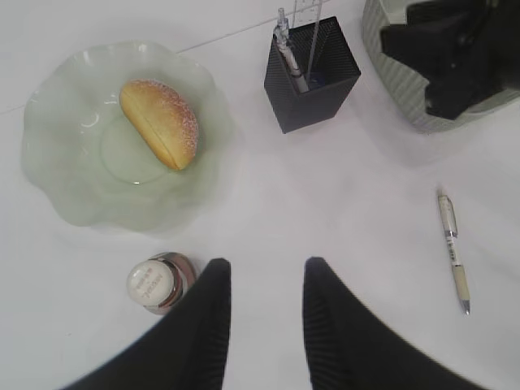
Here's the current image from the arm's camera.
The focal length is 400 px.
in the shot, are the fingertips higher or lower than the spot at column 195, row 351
higher
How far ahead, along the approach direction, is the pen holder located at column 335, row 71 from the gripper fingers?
37.2 cm
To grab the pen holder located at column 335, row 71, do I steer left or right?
right
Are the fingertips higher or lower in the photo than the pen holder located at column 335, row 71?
lower
